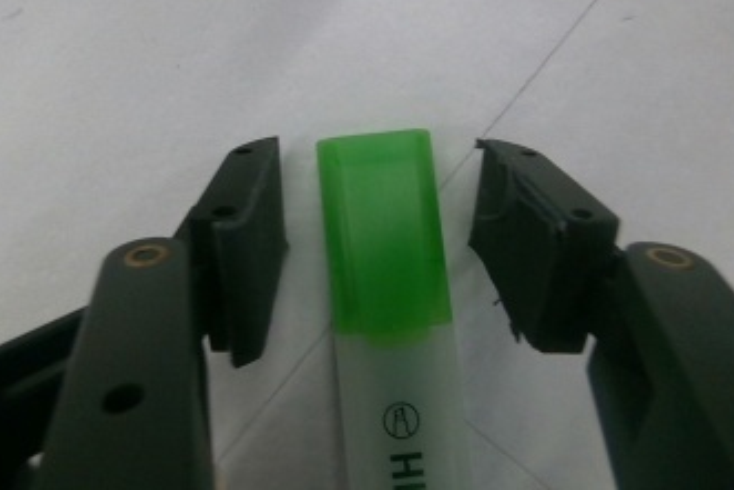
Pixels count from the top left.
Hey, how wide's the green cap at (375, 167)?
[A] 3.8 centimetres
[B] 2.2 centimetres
B

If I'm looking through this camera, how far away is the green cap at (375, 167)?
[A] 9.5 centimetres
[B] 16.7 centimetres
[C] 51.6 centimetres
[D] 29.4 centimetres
A

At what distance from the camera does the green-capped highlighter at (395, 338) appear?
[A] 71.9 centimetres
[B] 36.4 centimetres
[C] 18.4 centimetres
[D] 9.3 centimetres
D

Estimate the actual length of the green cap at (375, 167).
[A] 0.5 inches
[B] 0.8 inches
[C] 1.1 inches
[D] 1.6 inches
D

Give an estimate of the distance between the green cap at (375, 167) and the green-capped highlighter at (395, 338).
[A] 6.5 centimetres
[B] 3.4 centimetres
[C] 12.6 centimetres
B

